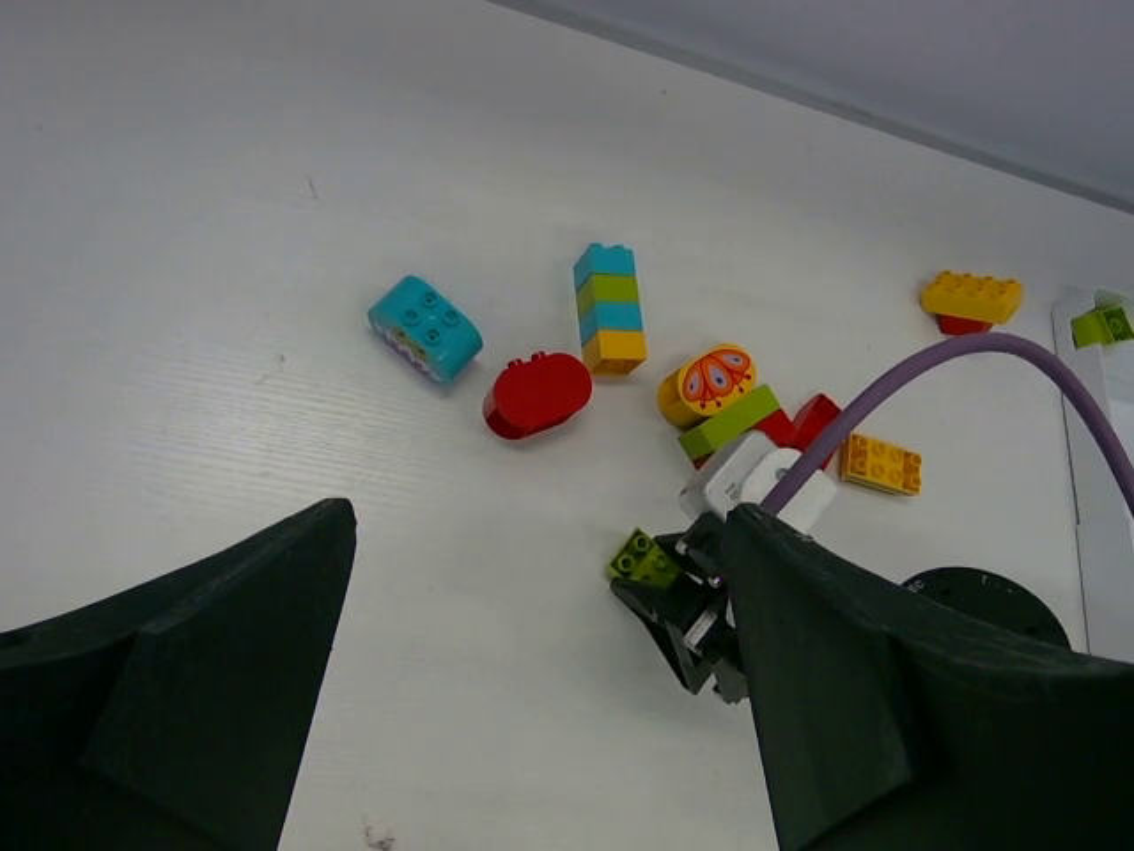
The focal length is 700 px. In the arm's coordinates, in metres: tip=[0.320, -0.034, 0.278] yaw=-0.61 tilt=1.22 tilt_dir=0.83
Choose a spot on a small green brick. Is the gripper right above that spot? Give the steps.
Small green brick: at (746, 412)
Going straight down, the gripper lands at: (396, 603)
Offset right in the image: about 0.209 m
Offset up in the image: about 0.125 m
Image right, in the arm's axes = (cos(yaw), sin(yaw)) = (cos(-0.61), sin(-0.61)) = (0.820, -0.573)
Image up, in the arm's axes = (-sin(yaw), cos(yaw)) = (0.573, 0.820)
Move = offset right * image right + offset up * image up = 0.209 * (0.820, -0.573) + 0.125 * (0.573, 0.820) = (0.243, -0.017) m
Target = tip + move = (0.320, -0.034) + (0.243, -0.017) = (0.563, -0.051) m
Length of the move = sqrt(0.243^2 + (-0.017)^2) = 0.244 m
Lined up (within 0.02 m)? 0.244 >= 0.02, so no
